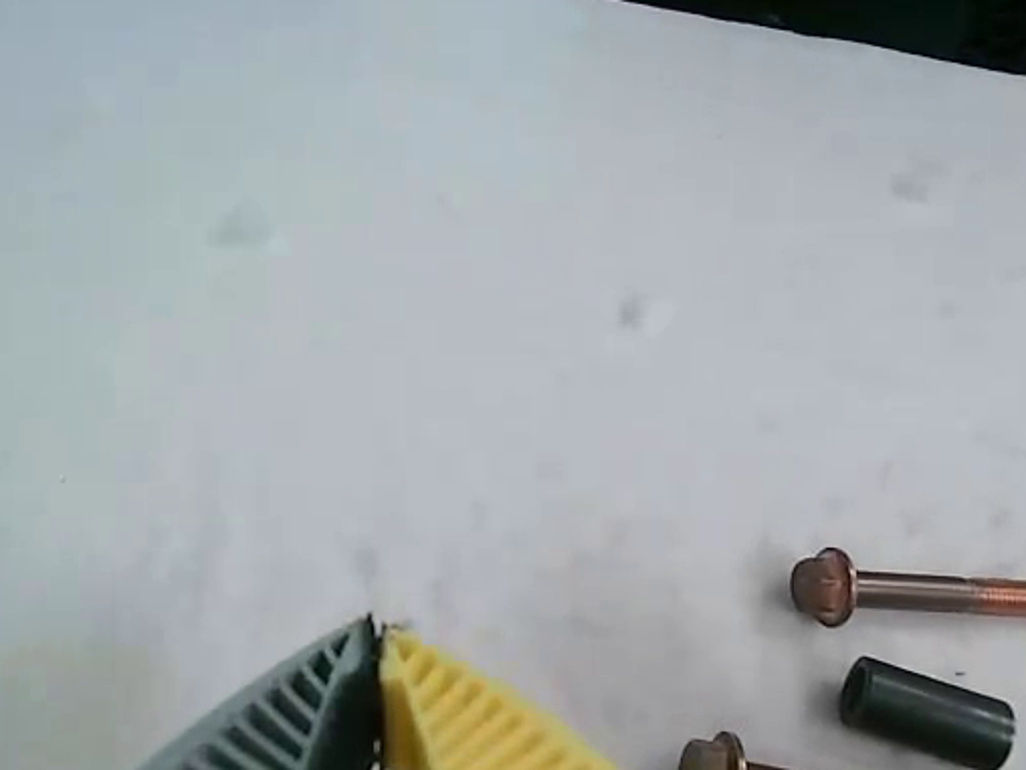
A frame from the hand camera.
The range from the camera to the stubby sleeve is 22.0 centimetres.
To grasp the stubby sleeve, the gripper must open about 1.8 centimetres.
